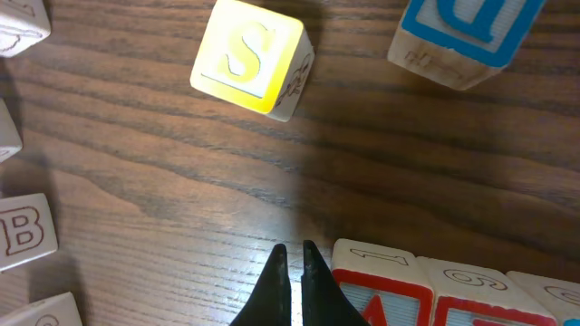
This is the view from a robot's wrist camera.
camera distance difference the point at (190, 196) vs the point at (413, 302) ... 4.7 cm.
camera distance difference the point at (370, 218) vs the point at (312, 278) ... 4.4 cm.
depth at the point at (365, 128) ... 11.3 cm.
the point at (219, 214) distance to camera ... 12.7 cm.
